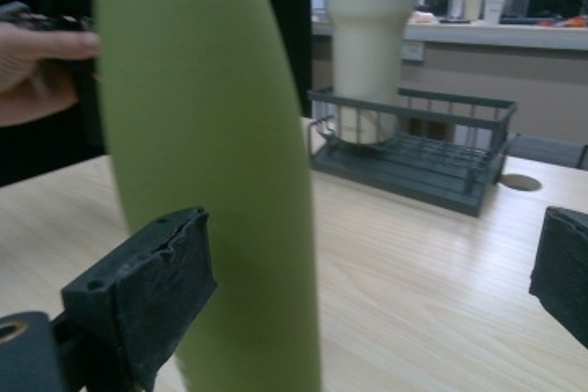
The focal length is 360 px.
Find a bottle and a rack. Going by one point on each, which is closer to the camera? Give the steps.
Bottle: at (200, 98), depth ≈ 9.9 cm
Rack: at (423, 146), depth ≈ 44.9 cm
Comparison: 9.9 < 44.9
Closer to the camera: bottle
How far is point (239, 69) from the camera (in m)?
0.101
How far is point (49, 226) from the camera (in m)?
0.371
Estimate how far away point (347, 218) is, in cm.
37.5
